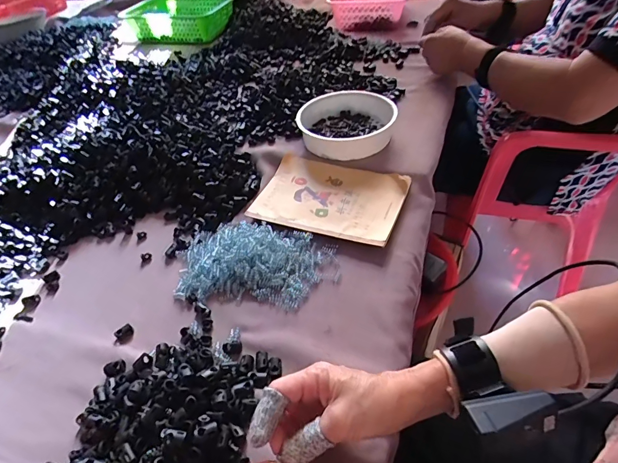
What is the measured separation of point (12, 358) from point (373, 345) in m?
0.409

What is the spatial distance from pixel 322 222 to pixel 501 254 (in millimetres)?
1328

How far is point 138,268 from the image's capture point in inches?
20.50

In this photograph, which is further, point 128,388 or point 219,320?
point 219,320

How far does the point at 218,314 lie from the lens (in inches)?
17.74

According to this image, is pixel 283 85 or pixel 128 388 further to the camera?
pixel 283 85

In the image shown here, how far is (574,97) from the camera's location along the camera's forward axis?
64.5cm

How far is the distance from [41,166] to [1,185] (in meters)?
0.059

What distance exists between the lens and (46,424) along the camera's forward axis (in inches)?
14.96

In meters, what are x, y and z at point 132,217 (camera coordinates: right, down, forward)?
(-0.271, -0.021, 0.591)

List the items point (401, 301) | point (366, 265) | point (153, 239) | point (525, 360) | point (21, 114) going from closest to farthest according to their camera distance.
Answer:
point (525, 360) → point (401, 301) → point (366, 265) → point (153, 239) → point (21, 114)

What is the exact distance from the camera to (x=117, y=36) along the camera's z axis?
3.919 feet

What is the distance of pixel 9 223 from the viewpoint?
1.862 feet

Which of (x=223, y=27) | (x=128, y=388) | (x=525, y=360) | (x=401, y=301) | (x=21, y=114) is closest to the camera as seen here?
(x=525, y=360)

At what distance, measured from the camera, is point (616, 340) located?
0.303m

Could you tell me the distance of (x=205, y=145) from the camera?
65.4cm

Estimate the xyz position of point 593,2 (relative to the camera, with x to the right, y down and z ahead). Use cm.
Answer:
(49.4, -39.7, 66.1)

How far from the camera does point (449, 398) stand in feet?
0.985

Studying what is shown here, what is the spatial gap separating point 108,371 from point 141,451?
112mm

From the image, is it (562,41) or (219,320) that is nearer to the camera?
(219,320)

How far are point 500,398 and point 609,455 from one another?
16.5cm

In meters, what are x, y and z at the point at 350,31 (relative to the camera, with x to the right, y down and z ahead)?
(0.112, -0.532, 1.022)

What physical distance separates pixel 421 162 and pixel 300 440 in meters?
0.450
